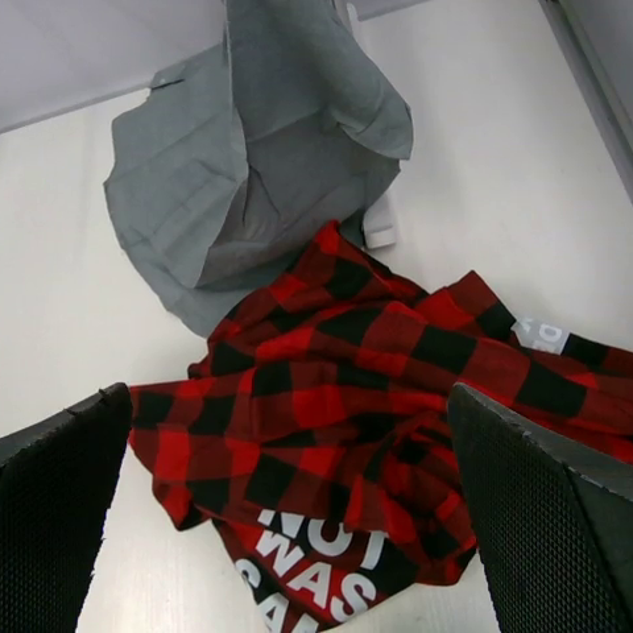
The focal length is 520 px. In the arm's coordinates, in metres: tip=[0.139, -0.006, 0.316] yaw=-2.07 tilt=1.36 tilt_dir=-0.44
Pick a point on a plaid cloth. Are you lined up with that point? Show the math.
Plaid cloth: at (303, 438)
Where the gripper would land if lowered vertically: (385, 503)
Gap right in the picture ~ -0.060 m
Gap up in the picture ~ 0.052 m
Picture right, in the arm's axes = (cos(yaw), sin(yaw)) = (cos(-2.07), sin(-2.07)) = (-0.479, -0.878)
Picture up, in the arm's axes = (-sin(yaw), cos(yaw)) = (0.878, -0.479)
Move = gap right * picture right + gap up * picture up = -0.060 * (-0.479, -0.878) + 0.052 * (0.878, -0.479) = (0.074, 0.028) m
New position = tip + move = (0.139, -0.006) + (0.074, 0.028) = (0.213, 0.022) m
Distance to move = sqrt(0.074**2 + 0.028**2) = 0.079 m
Lined up (within 0.02 m)? 0.079 >= 0.02, so no
